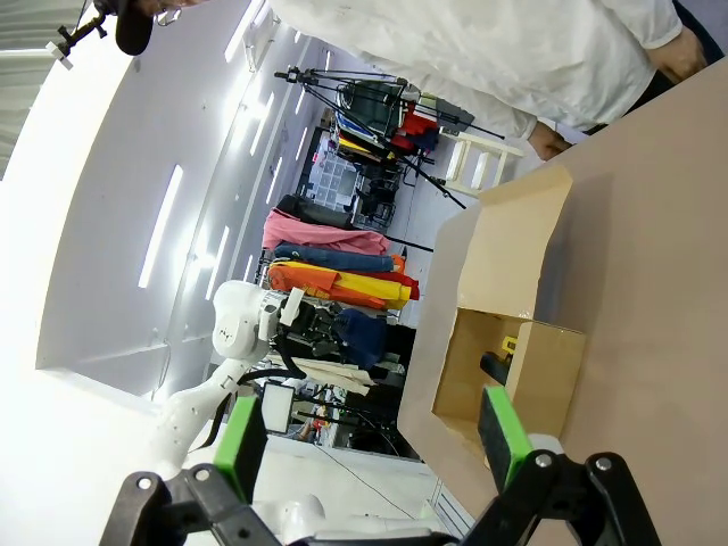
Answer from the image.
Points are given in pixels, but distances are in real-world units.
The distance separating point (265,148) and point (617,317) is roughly 544.8 centimeters.
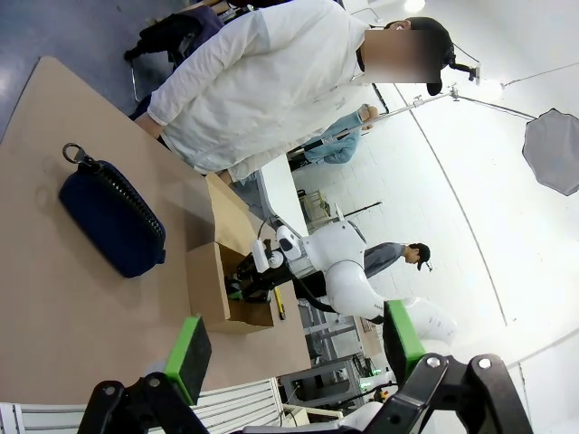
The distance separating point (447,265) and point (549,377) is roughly 213.1 centimeters.
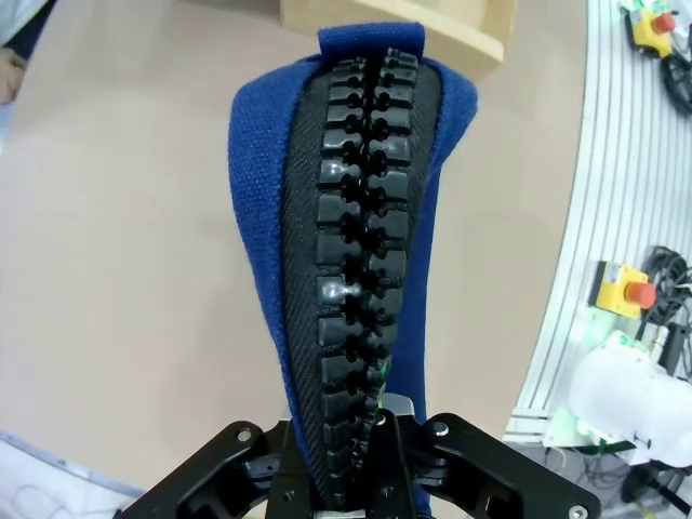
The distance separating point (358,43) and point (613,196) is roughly 62.2 centimeters.
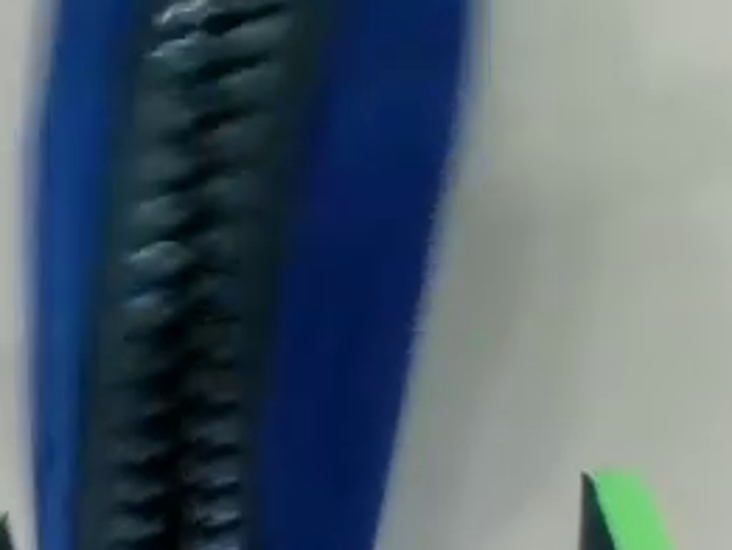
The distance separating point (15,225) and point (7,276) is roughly 1.5 centimeters.
